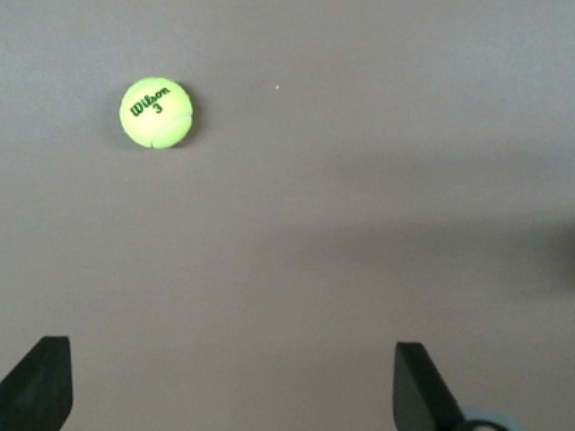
what in-plane offset gets the end effector aligned with the yellow tennis ball at (155, 112) in the wrist cam view
Give it in inches. Round it. Tell me briefly.
The offset is 4 inches left and 3 inches up.

Please estimate how far the yellow tennis ball at (155, 112) lies ahead of the gripper tips along its pointing axis. Give it in inches. Round it. Tell me briefly.
Approx. 14 inches.

